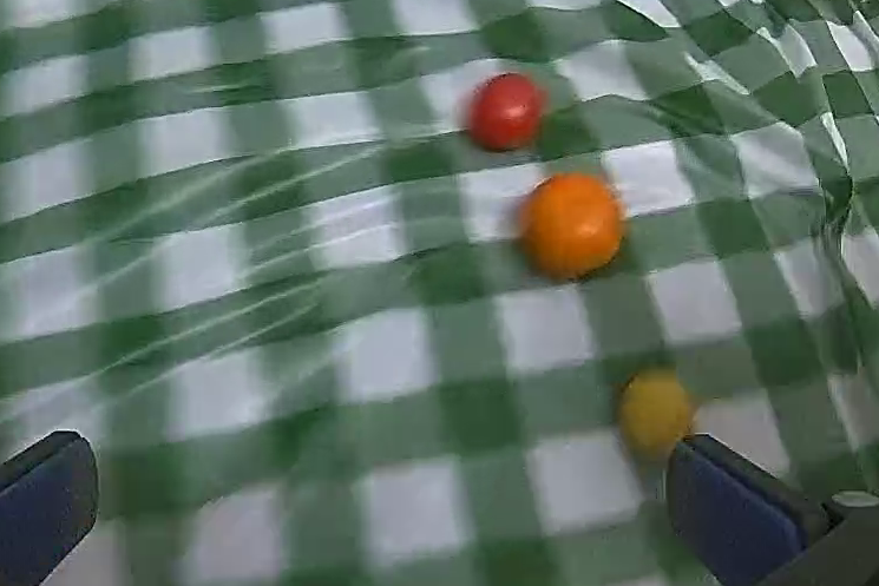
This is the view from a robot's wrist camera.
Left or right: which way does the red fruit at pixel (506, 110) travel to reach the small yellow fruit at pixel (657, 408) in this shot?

Right.

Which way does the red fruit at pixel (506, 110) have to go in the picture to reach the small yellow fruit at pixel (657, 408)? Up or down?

Down.

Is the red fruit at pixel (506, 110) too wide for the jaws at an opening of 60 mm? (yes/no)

No.

